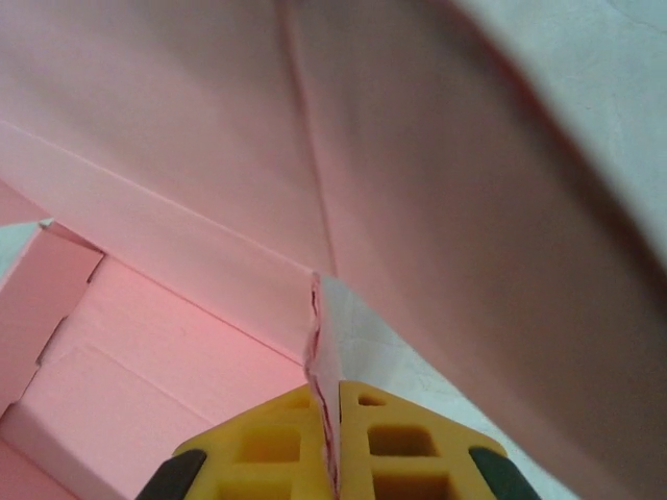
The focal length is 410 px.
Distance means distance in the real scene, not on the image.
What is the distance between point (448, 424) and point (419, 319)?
0.135m

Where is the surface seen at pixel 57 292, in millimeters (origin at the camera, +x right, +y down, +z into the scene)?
(-138, 21, 207)

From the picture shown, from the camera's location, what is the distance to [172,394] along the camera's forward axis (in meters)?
0.196

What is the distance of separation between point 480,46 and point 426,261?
13.9cm

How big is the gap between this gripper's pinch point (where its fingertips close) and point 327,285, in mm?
113

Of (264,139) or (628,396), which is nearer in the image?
(628,396)

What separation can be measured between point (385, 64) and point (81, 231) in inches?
7.69

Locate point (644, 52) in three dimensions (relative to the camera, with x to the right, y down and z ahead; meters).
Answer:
(0.164, -0.103, 0.210)

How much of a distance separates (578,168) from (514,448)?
0.148 m

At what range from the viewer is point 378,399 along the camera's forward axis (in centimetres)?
8.0

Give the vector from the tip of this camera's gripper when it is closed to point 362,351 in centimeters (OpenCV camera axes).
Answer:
(1.4, 1.2, 10.0)

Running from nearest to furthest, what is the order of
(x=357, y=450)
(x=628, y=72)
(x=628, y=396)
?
(x=357, y=450) < (x=628, y=396) < (x=628, y=72)

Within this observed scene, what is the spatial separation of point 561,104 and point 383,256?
12.0cm

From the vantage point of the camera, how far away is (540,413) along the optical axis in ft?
0.620

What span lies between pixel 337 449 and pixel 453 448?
0.018 meters

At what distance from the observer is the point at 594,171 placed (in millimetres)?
214

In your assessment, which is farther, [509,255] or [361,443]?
[509,255]

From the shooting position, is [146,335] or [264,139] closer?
[146,335]

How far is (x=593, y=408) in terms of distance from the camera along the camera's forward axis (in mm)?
187

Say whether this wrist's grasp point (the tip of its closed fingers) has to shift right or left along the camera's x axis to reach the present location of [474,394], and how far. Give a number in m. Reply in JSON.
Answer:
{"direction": "right", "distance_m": 0.068}

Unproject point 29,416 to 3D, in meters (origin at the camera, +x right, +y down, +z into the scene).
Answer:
(-0.148, 0.082, 0.201)

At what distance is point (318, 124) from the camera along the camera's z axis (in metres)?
0.236

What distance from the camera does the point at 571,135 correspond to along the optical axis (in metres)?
0.216

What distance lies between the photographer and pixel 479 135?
23.2 cm

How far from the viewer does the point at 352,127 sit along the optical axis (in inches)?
9.24

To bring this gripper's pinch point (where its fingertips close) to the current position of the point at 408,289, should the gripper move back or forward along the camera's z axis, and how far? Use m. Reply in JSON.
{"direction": "forward", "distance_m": 0.114}

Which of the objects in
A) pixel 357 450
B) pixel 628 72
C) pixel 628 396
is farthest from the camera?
pixel 628 72
